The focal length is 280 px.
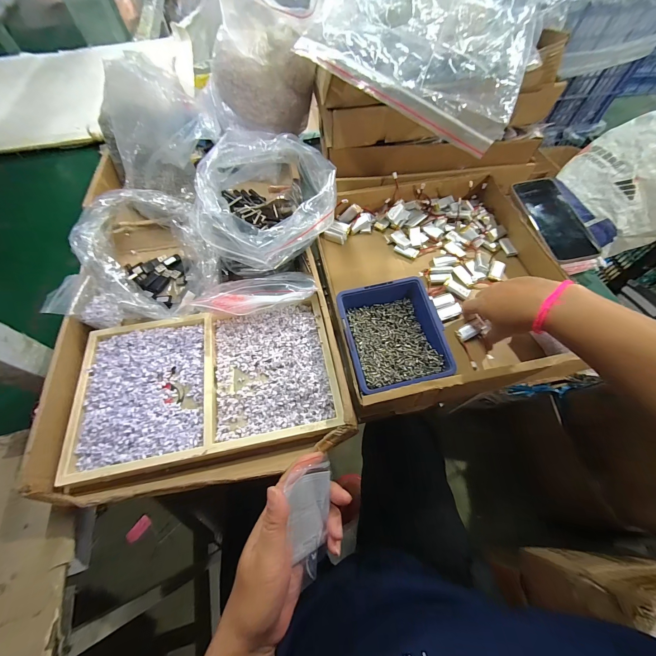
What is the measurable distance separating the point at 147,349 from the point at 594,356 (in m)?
0.518

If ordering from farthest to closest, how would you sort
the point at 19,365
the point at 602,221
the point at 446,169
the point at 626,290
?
the point at 626,290
the point at 602,221
the point at 446,169
the point at 19,365

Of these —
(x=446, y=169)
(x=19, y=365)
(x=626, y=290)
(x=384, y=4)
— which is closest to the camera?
(x=19, y=365)

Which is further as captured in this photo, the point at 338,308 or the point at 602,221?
the point at 602,221

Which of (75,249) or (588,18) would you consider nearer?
(75,249)

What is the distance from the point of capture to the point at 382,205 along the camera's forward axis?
1.739ft

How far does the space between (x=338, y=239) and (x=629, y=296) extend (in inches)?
47.41

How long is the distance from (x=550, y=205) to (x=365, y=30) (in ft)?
1.278

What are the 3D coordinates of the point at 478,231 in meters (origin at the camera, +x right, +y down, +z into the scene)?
(0.264, -0.170, 0.500)

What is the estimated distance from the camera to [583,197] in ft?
3.006

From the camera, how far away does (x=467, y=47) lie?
37.3 cm

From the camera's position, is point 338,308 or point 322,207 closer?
point 338,308

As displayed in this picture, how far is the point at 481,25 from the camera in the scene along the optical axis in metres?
0.367

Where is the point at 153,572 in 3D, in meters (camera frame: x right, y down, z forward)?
(-0.551, 0.771, 0.897)

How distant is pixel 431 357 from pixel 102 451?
40.7 cm

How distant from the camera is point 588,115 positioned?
125.7 centimetres

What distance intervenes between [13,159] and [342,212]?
81.5 cm

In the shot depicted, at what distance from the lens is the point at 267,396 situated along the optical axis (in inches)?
14.48

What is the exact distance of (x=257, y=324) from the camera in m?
0.415

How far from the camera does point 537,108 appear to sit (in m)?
0.470

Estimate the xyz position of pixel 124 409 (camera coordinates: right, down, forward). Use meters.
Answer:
(-0.250, 0.101, 0.350)

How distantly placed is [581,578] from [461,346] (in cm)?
44.6

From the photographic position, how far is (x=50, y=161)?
721 mm
